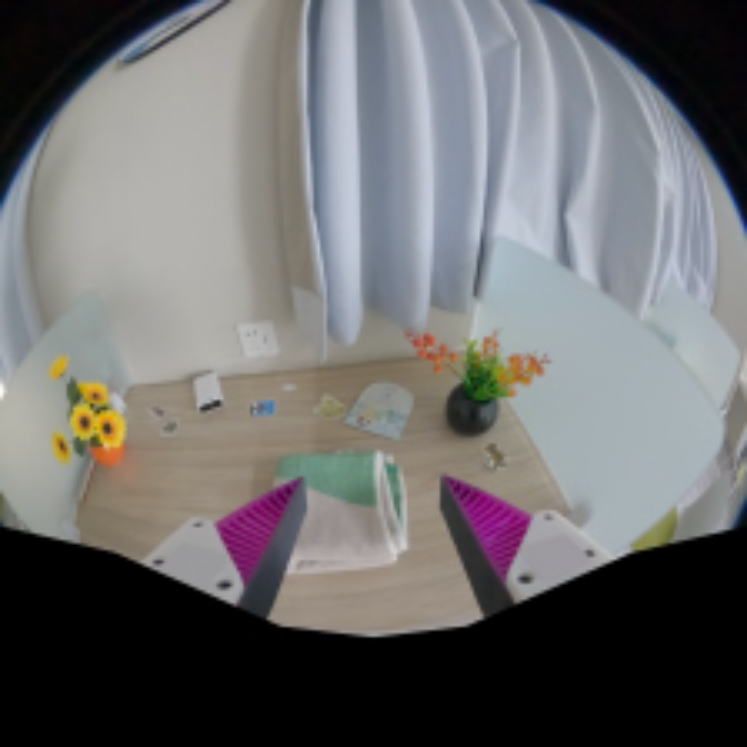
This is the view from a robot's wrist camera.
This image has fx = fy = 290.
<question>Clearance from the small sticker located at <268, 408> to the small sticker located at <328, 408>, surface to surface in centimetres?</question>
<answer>8.2</answer>
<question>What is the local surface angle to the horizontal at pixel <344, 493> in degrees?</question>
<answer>40</answer>
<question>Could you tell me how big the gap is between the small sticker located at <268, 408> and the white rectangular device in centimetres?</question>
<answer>6.5</answer>
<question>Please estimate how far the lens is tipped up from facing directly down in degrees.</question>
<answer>52</answer>
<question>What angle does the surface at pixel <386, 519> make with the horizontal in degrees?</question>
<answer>2</answer>
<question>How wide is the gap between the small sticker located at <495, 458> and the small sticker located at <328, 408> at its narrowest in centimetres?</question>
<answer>28.1</answer>
